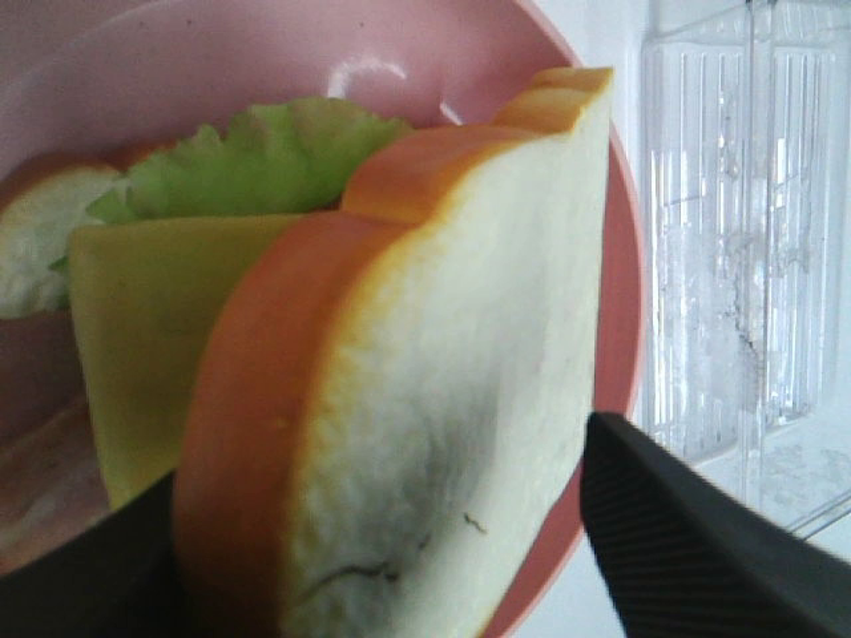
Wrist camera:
Query: What's the lateral misalignment of the plate located at [146, 72] relative to the jaws in m? Return JSON. Use signs: + is right.
Result: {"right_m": -0.060}
Query: What's the lateral misalignment of the bread slice located at [391, 404] relative to the jaws in m? Return JSON. Count right as positive.
Result: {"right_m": -0.004}
Query: By how much should the gripper move forward to bring its tips level with the plate located at [146, 72] in m? Return JSON.
Result: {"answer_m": 0.052}
Query: What depth does the camera see the bread slice located at [391, 404] at in m? Return JSON.
Result: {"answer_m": 0.073}
Query: How much up-down offset separates the bread slice located at [391, 404] from the TCP's approach line in the tool frame in m? Return JSON. Count up as positive.
Result: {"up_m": 0.035}
Query: To get the plate located at [146, 72] straight ahead of the gripper, up or down in its camera view? Return JSON.
Result: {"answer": "up"}
